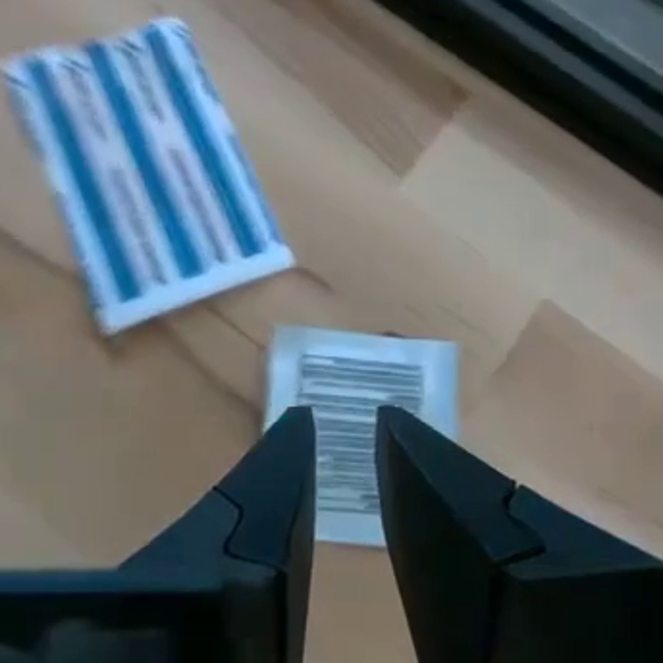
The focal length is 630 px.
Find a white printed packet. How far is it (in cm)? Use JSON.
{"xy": [338, 372], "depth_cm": 17.5}
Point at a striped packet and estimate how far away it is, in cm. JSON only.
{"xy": [116, 103], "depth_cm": 18.8}
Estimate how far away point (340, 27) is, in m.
0.20
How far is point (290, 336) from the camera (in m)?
0.18
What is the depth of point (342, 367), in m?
0.17
